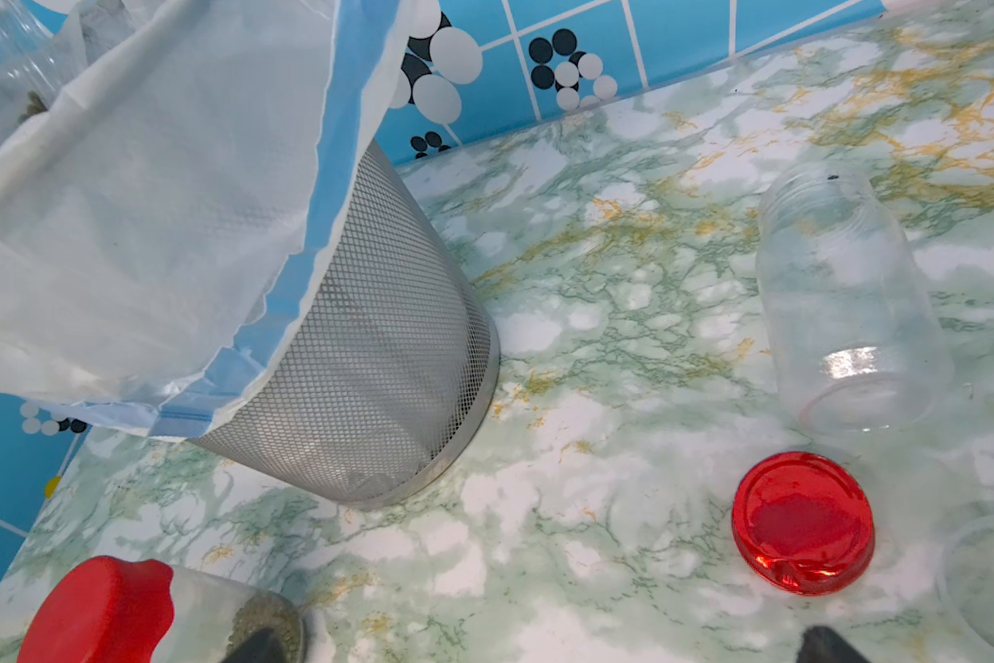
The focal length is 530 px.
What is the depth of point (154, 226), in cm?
19.0
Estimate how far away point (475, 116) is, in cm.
60.8
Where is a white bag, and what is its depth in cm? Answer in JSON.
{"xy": [107, 279], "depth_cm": 18.9}
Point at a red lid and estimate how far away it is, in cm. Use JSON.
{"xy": [102, 621], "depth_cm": 25.2}
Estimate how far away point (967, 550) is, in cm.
24.3
